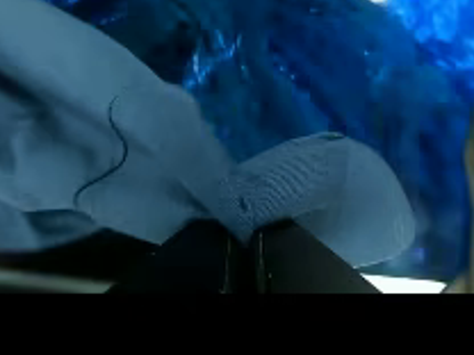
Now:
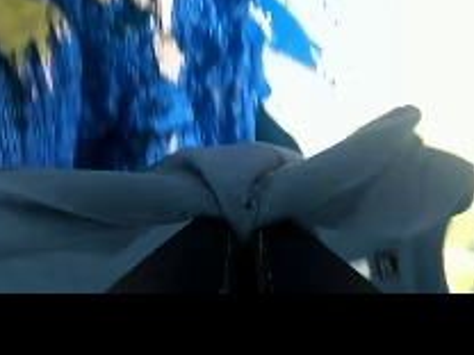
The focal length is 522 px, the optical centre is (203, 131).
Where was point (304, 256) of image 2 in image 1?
on the gripper
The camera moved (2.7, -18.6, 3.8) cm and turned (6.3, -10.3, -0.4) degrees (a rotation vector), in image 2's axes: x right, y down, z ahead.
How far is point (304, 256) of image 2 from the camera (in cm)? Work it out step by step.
Same point in image 1: it moves with the camera, so can't triangulate
Depth by eye ≈ 11.8 cm
